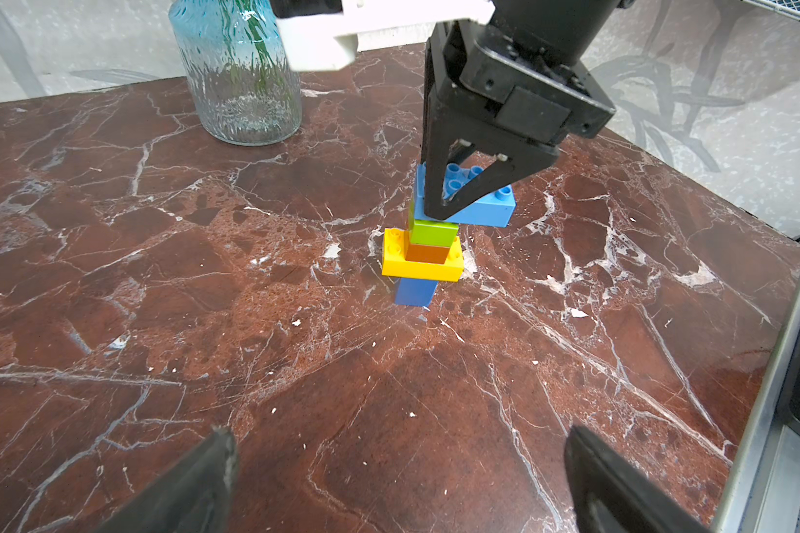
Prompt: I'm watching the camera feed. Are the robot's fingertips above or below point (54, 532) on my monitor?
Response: The robot's fingertips appear above point (54, 532) in the 2D image.

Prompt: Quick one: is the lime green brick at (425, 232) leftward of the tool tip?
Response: No.

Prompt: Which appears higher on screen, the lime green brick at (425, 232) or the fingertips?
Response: The lime green brick at (425, 232) is higher in the shot.

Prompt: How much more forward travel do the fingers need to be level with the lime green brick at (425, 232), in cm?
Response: Around 15.5 cm forward.

